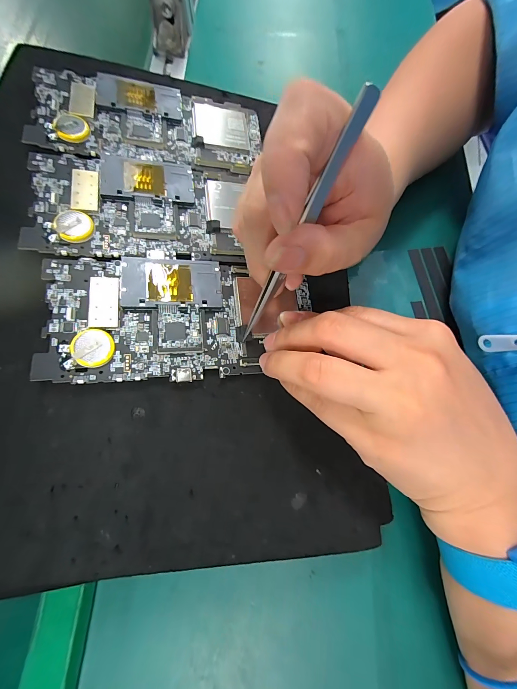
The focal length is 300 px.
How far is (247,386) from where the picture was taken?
17.6cm

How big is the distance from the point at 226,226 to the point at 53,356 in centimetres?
13.0

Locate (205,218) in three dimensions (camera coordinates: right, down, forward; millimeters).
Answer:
(-36, -85, 203)

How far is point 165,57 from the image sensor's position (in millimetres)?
347

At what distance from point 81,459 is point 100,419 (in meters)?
0.020

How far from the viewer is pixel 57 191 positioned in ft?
0.594

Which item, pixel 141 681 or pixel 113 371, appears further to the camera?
pixel 141 681

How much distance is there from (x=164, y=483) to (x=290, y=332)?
0.329 feet

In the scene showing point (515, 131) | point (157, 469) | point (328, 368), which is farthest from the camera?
point (515, 131)

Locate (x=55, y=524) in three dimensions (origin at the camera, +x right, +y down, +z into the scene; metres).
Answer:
(-0.091, 0.081, 0.132)

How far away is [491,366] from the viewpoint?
7.26 inches

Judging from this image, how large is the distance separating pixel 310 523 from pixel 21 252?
216mm

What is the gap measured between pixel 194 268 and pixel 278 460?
0.124m

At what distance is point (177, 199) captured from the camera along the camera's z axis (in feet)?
0.649

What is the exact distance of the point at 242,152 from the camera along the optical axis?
0.754ft

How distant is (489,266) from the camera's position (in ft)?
0.679

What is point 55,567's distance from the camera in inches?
4.98

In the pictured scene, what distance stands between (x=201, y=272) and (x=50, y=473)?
131 millimetres

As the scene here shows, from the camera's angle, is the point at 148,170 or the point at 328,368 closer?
the point at 328,368

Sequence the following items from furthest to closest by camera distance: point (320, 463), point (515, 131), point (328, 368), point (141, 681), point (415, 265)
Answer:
point (141, 681) → point (415, 265) → point (515, 131) → point (320, 463) → point (328, 368)

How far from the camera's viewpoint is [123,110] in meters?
0.212

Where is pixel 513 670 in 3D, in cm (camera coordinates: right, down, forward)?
(10.5, 13.4, 11.6)

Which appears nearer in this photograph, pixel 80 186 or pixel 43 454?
pixel 43 454
